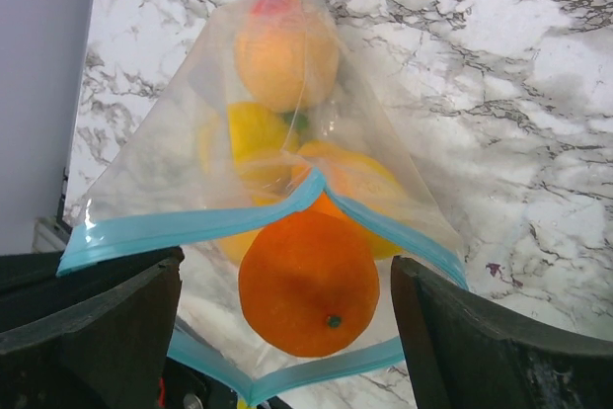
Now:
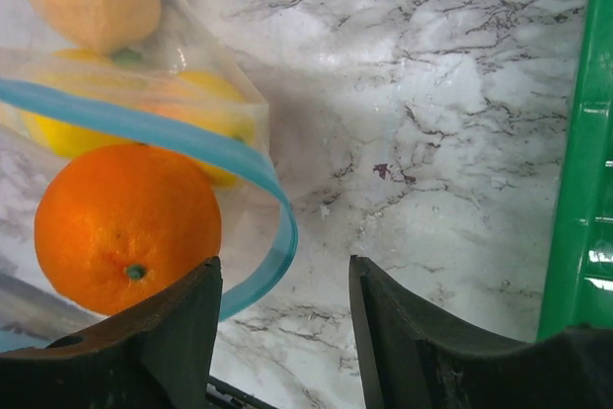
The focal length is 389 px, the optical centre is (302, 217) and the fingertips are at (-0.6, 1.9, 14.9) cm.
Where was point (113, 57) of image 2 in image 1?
[286, 119]
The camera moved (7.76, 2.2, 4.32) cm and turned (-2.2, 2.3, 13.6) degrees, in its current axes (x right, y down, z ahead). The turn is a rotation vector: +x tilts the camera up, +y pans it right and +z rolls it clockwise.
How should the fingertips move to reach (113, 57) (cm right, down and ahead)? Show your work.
In image 1: (286, 119)
Lens distortion: small
Without the rotation = (286, 119) rotated by (2.2, -2.3, -13.6) degrees = (246, 111)
Disparity in x = 246 - 113 = 133 px
Pixels from centre = 246 - 302 = -56 px
Depth = (focal length * move right - pixels from centre * move ahead) / disparity = (389 * 7.76 - (-56) * 4.32) / 133 = (3018.64 - (-241.92)) / 133 = 3260.56 / 133 = 24.5 cm
Right of the camera ≈ -12.1 cm
Down from the camera ≈ -10.2 cm
From the fingertips = (right, down, depth) - fingertips = (-12.1, -10.2, 24.5) - (-0.6, 1.9, 14.9) = (-11.5, -12.1, 9.6) cm
Would closing now pinch that exact spot? no
